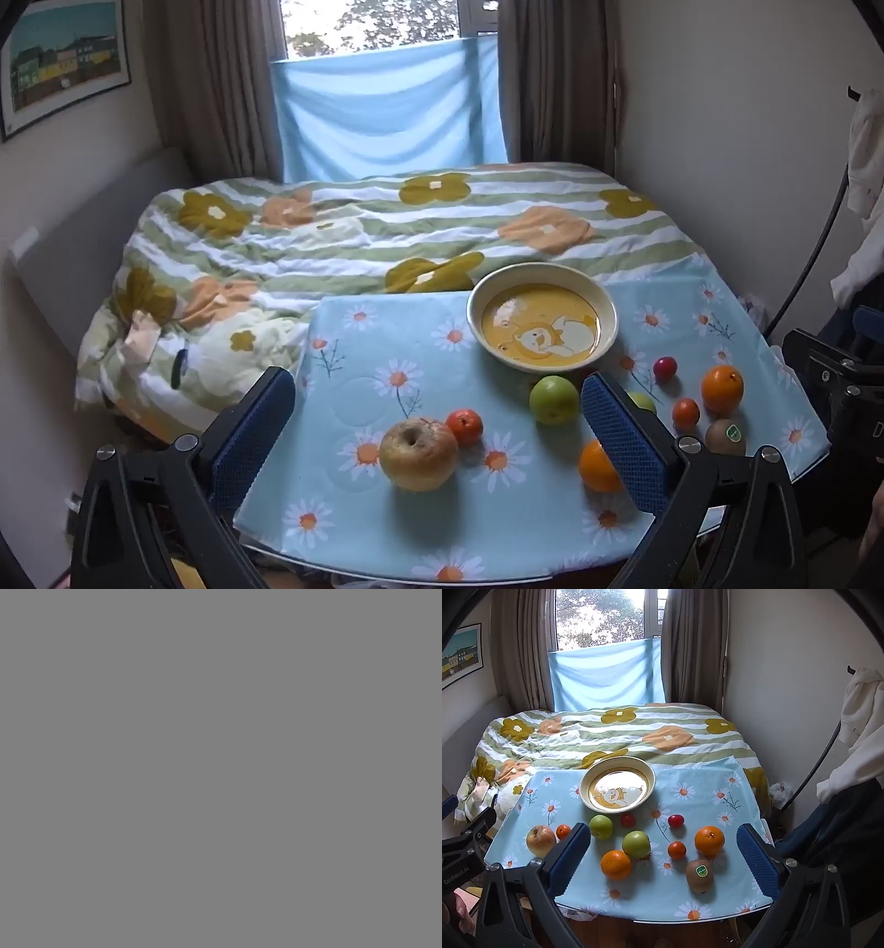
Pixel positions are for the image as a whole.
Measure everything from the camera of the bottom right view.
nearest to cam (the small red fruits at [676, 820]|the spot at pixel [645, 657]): the small red fruits at [676, 820]
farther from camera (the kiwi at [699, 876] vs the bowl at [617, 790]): the bowl
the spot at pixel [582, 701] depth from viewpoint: 151.6 cm
